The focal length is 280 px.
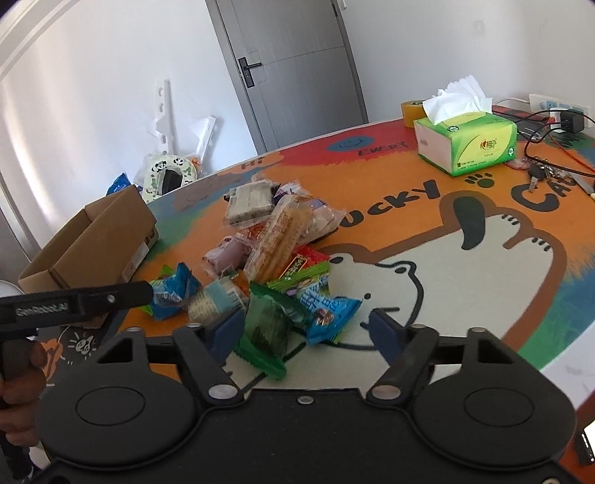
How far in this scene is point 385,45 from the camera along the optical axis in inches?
45.01

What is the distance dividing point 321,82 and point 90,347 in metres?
2.000

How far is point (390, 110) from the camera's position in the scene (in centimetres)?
147.0

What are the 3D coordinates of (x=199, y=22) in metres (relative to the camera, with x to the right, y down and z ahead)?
(-0.725, -1.516, 1.331)

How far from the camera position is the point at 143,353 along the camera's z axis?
0.069m

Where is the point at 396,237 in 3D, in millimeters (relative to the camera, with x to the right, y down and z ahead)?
(85, -7, 254)

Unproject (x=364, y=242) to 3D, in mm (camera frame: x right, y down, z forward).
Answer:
(56, -3, 262)

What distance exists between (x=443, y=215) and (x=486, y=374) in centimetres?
23.5

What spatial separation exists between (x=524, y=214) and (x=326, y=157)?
1.142 feet

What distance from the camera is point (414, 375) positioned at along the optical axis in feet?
0.205

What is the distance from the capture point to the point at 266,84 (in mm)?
1682

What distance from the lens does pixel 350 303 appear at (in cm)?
19.1

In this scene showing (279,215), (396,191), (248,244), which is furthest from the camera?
(396,191)

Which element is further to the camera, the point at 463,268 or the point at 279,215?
the point at 279,215

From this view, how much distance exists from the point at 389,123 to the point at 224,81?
1526 mm

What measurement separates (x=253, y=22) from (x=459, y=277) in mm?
2018

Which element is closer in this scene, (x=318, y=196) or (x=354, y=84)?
(x=318, y=196)

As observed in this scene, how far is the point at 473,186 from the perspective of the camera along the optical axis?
0.945 feet

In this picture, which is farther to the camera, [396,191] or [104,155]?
[104,155]

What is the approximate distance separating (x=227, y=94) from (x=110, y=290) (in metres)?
1.912

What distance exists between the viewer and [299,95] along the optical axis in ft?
5.796

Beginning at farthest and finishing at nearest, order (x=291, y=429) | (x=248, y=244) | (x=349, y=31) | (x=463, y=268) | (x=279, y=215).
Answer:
(x=349, y=31), (x=248, y=244), (x=279, y=215), (x=463, y=268), (x=291, y=429)

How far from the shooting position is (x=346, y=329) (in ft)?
0.622
